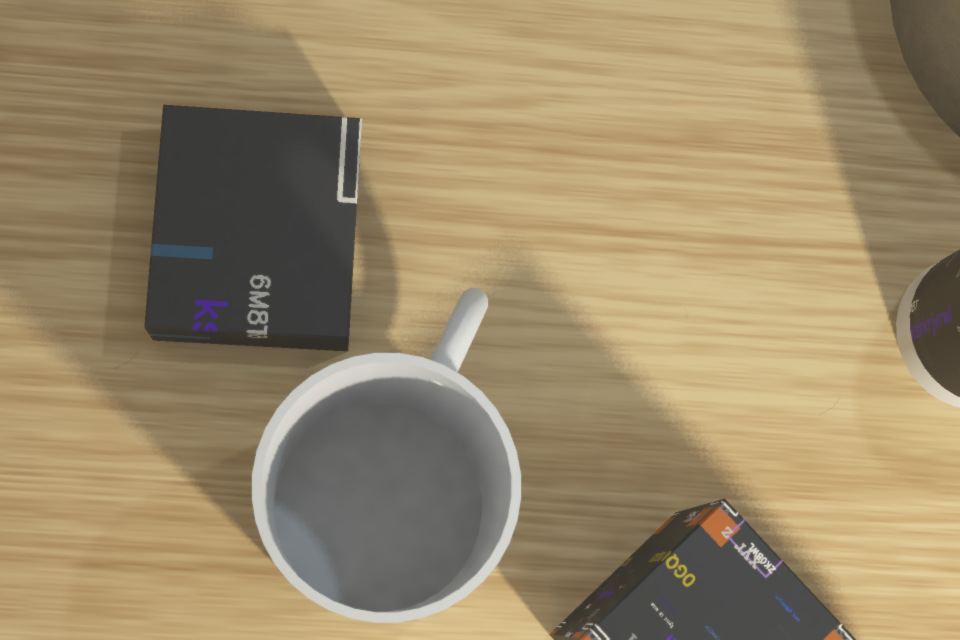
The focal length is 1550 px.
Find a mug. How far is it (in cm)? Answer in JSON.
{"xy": [389, 481], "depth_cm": 57.8}
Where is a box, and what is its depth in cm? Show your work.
Location: (254, 228)
Endpoints: (245, 345), (259, 111)
Size in pixels = √((259 - 245)² + (345 - 111)²) = 234 px
Physical size ≈ 8.7 cm
Distance from the camera = focal length · physical size / size in pixels = 1550 · 8.7 / 234 = 57.6 cm
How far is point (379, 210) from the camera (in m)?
0.601
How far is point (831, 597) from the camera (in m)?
0.590
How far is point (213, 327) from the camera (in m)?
0.558
